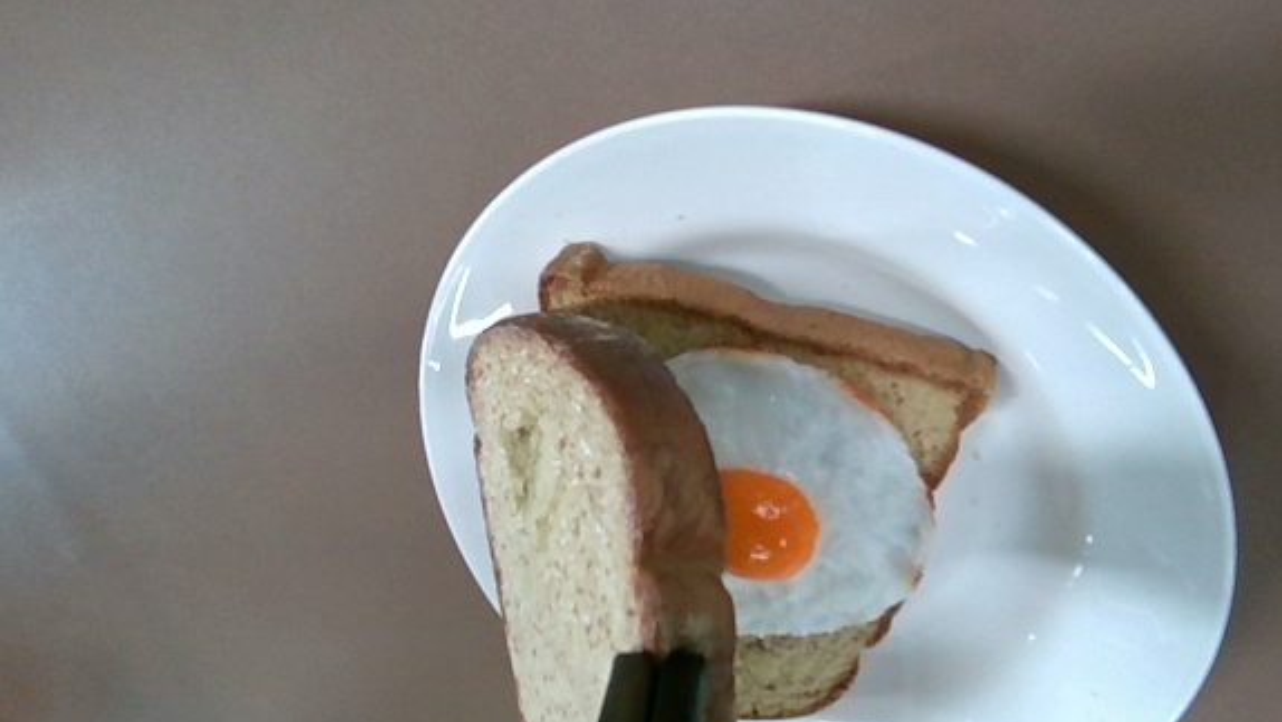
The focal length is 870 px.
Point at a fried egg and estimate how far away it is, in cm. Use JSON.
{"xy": [782, 504], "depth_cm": 19.6}
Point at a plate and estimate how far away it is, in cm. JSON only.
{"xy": [1097, 593], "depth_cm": 21.3}
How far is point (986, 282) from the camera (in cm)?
18.8
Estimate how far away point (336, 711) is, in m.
0.43
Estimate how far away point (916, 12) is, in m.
0.20
